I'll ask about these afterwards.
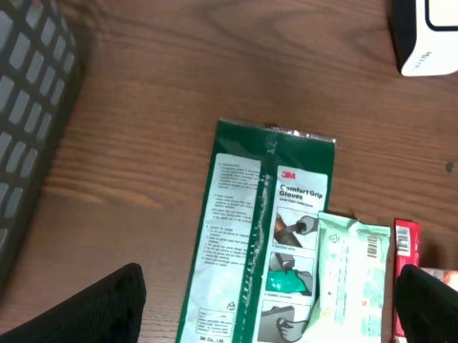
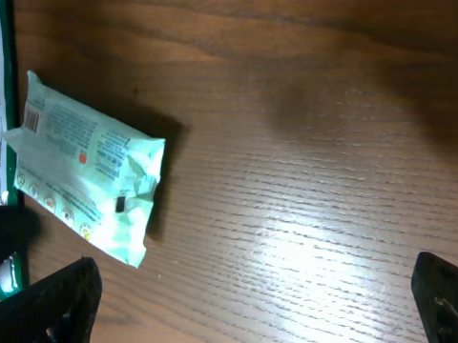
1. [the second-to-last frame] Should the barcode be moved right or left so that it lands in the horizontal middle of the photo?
left
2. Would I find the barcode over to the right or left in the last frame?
left
